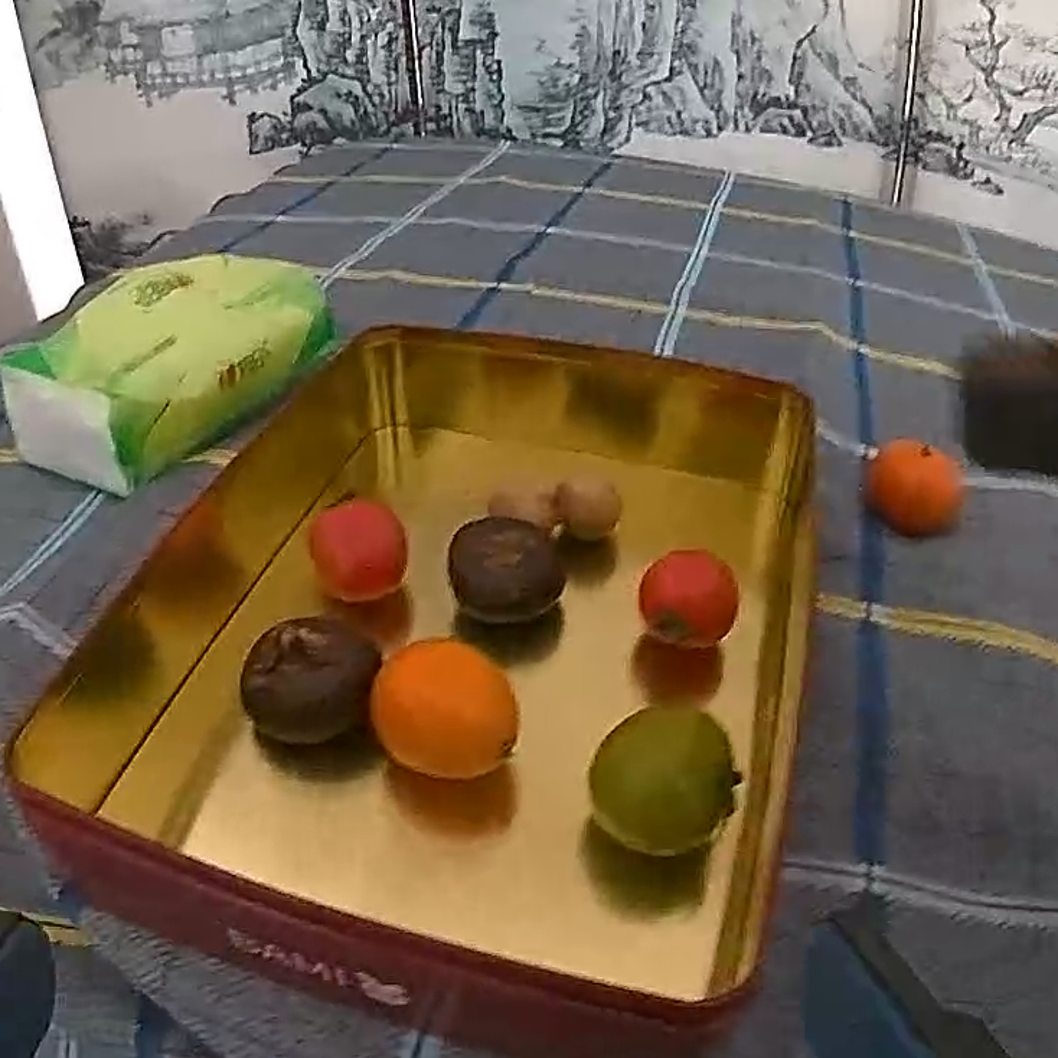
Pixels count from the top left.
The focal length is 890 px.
For a close-range photo scan at the same distance, which of the green fruit at (x=666, y=773) or the green tissue pack would take more shots to cover completely?
[A] the green fruit
[B] the green tissue pack
Answer: B
If the green fruit at (x=666, y=773) and the green tissue pack were moved into a crowded drawer, which would need the smaller clear patch, the green fruit at (x=666, y=773) or the green tissue pack?
[A] the green fruit
[B] the green tissue pack
Answer: A
If this photo were printed on clear film and viewed from the front, would the green fruit at (x=666, y=773) be on the left or right of the green tissue pack?
[A] right
[B] left
Answer: A
Is the green tissue pack's pixel column index in the image lower than the green fruit at (x=666, y=773)'s?
[A] no
[B] yes
Answer: B
Assuming identical actual sizes, which would cover more pixels: the green fruit at (x=666, y=773) or the green tissue pack?
[A] the green tissue pack
[B] the green fruit
Answer: B
If the green tissue pack gets picked up only if it is not closer to the camera than the green fruit at (x=666, y=773), does the green tissue pack get picked up?
[A] no
[B] yes
Answer: B
